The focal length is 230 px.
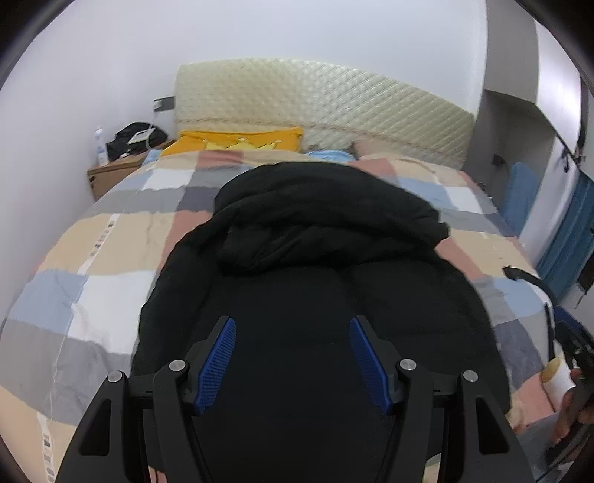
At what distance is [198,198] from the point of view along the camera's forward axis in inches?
22.98

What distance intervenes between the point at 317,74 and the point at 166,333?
117.0cm

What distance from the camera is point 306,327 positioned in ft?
0.84

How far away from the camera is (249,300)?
0.29 m

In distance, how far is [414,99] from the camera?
0.85 metres

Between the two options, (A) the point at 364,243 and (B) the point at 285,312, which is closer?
(B) the point at 285,312

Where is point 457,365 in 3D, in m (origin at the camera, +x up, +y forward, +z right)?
(-0.140, 0.219, 0.215)

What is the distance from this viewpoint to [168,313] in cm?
23.4

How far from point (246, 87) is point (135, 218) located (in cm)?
83.4

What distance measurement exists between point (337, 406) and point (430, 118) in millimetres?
1347

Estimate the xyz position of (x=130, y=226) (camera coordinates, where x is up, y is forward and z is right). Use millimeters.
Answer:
(81, 455, -404)

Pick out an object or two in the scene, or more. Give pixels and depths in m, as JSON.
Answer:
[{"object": "wooden nightstand", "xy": [111, 174], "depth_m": 0.796}, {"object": "black puffer jacket", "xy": [319, 260], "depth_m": 0.337}]

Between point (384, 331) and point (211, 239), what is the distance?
0.27m

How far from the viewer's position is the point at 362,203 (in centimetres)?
34.4

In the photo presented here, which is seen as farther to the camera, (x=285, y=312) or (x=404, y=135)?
(x=404, y=135)

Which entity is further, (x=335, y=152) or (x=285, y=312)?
(x=335, y=152)

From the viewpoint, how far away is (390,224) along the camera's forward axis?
0.35 metres

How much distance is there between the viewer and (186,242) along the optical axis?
0.989 ft
